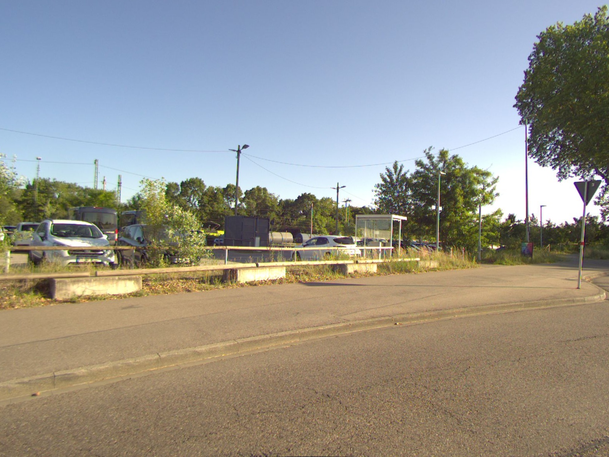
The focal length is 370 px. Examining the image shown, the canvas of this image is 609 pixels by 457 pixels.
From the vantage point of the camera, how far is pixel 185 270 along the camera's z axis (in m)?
10.1

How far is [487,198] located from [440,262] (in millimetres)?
11618

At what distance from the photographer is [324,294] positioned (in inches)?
320

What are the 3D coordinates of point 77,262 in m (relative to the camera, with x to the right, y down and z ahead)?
(-5.61, 0.81, 9.37)

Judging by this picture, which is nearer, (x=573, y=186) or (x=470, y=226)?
(x=573, y=186)

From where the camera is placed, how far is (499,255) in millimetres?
21356

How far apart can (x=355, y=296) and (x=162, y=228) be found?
6463mm

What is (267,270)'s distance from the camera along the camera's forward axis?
1053cm

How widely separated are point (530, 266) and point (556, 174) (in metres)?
33.1

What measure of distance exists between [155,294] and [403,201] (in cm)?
1828

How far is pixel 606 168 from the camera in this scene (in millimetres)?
36310

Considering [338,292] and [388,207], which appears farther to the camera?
[388,207]

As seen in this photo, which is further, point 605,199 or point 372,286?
point 605,199

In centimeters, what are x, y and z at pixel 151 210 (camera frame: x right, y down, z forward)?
(-454, -50, 1125)

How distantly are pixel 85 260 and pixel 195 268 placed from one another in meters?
3.03

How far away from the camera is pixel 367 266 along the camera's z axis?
1312cm

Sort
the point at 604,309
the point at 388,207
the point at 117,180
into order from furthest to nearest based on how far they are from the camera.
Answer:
the point at 117,180 > the point at 388,207 > the point at 604,309

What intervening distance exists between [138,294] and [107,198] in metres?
36.4

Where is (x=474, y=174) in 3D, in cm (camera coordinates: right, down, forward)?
(1048, -317, 2297)

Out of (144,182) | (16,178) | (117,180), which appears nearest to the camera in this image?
(16,178)

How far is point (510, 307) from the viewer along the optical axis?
26.3 ft

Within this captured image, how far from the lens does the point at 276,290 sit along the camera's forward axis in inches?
334

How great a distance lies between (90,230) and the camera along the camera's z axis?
1274cm
